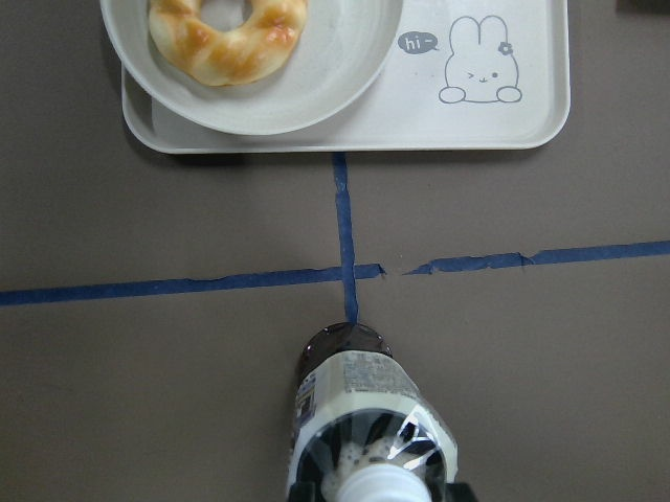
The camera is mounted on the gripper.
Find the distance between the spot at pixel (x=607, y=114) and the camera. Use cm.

35.5 centimeters

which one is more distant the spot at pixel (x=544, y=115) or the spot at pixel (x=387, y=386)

The spot at pixel (x=544, y=115)

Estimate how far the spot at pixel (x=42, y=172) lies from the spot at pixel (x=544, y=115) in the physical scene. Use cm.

35.8 centimeters

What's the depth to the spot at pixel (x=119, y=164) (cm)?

33.9 centimeters

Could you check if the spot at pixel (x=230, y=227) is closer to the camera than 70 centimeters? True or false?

True

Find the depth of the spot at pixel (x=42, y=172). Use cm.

33.6 centimeters

